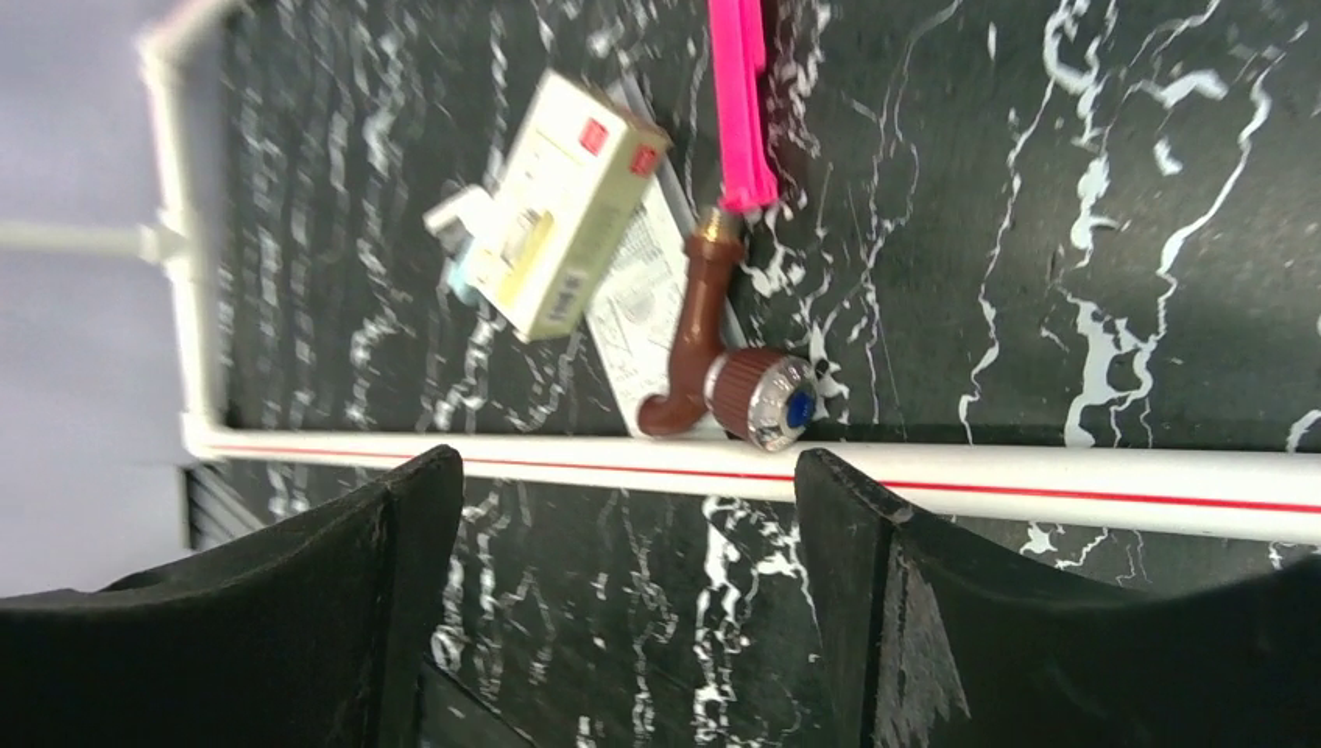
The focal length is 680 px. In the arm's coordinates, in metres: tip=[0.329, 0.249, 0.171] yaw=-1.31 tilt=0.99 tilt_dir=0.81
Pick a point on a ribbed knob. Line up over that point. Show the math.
Ribbed knob: pixel (759, 393)
Where the gripper would land: (878, 398)
Gap right in the image ≈ -0.030 m
Gap up in the image ≈ 0.004 m
Image right, in the arm's axes = (cos(yaw), sin(yaw)) = (cos(-1.31), sin(-1.31)) = (0.258, -0.966)
Image up, in the arm's axes = (-sin(yaw), cos(yaw)) = (0.966, 0.258)
Move = gap right × image right + gap up × image up = -0.030 × (0.258, -0.966) + 0.004 × (0.966, 0.258) = (-0.004, 0.030) m
Goal = tip + move = (0.329, 0.249) + (-0.004, 0.030) = (0.325, 0.279) m
Distance to move = √((-0.004)² + 0.030²) = 0.030 m
Already lined up (within 0.02 m)? 0.030 ≥ 0.02, so no
